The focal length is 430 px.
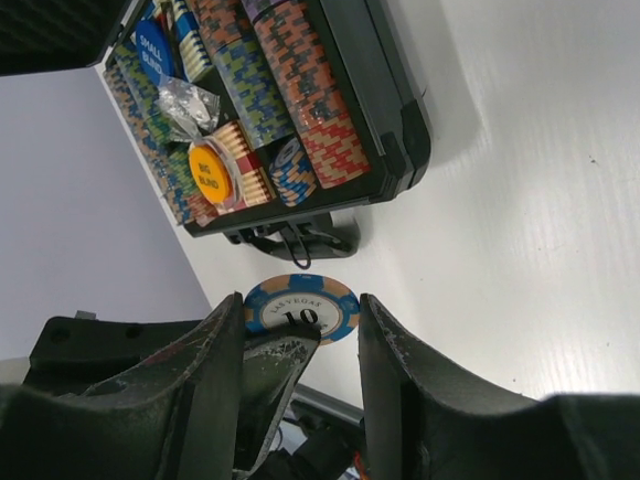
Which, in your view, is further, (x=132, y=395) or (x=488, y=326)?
(x=488, y=326)

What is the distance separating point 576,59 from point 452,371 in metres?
0.188

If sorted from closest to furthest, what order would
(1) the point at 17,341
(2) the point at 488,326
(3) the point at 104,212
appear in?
(2) the point at 488,326 < (1) the point at 17,341 < (3) the point at 104,212

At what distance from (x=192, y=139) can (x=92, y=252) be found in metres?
0.395

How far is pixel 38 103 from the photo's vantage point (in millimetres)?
628

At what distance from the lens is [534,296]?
27.7 cm

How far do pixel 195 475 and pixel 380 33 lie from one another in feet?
0.800

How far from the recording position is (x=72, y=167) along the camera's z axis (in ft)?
2.153

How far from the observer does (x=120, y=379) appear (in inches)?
3.02

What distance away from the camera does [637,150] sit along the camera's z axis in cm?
20.2

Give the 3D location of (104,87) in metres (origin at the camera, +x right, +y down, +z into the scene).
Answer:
(-0.345, -0.244, 0.684)

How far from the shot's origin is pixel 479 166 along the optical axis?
0.864 ft

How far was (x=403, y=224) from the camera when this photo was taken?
13.02 inches

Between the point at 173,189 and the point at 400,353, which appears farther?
the point at 173,189

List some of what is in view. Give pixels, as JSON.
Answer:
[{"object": "case handle", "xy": [294, 240]}]

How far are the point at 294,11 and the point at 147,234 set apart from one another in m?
0.578

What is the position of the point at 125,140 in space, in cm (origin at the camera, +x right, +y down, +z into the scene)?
(-32.0, -16.3, 70.4)

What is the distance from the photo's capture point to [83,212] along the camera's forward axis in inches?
26.22
